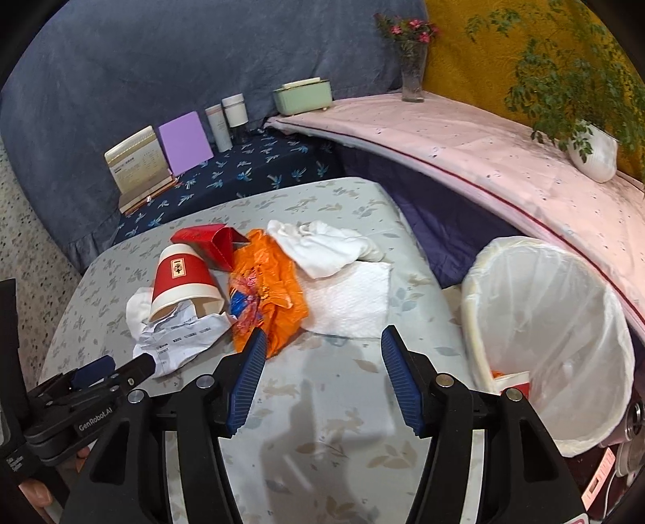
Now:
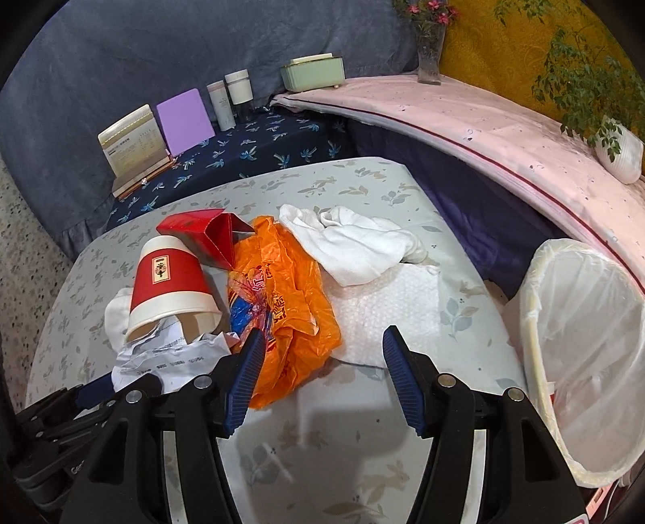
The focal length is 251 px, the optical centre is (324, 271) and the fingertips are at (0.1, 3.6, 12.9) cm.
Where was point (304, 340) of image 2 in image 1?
[282, 313]
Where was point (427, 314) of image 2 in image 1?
[378, 297]
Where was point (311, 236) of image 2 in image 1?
[289, 242]
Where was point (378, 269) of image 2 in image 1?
[338, 264]
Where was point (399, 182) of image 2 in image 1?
[369, 198]
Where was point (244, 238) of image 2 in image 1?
[241, 247]
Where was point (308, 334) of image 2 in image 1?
[285, 308]
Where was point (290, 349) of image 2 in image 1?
[272, 320]
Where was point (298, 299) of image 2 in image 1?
[279, 286]
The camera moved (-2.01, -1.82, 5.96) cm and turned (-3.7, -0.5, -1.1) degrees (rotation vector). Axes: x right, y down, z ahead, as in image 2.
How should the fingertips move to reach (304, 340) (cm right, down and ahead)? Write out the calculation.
Match in image 1: (282, 313)
Lens distortion: small
With the camera's turn undone = (282, 313) rotated by (3.7, 0.5, 1.1) degrees = (284, 296)
Shift in y = 296 - 340 = -44 px
Pixels from centre = 296 - 271 = 25 px
Depth = (focal length * move down - pixels from centre * move ahead) / shift = (251 * (-1.82) - 25 * 5.96) / (-44) = (-456.82 - 149) / (-44) = -605.82 / (-44) = 13.8 cm
Right of the camera = (x - centre x) * depth / focal length = (304 - 324) * 13.8 / 251 = -1.1 cm
Down from the camera = (y - centre y) * depth / focal length = (340 - 271) * 13.8 / 251 = 3.8 cm
Offset = (right, down, depth) - fingertips = (-1.1, 3.8, 13.8) - (0.1, 3.6, 12.9) = (-1.2, 0.2, 0.9) cm
Is that point where the fingertips would close? maybe
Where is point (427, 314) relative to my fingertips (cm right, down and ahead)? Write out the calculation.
Match in image 1: (378, 297)
Lens distortion: too large to triangulate
Depth ~ 15.5 cm
Right of the camera ~ 6.9 cm
Down from the camera ~ 2.9 cm
Offset = (right, down, depth) - fingertips = (6.9, 2.9, 15.5) - (0.1, 3.6, 12.9) = (6.8, -0.7, 2.6) cm
Is that point where the fingertips would close? no
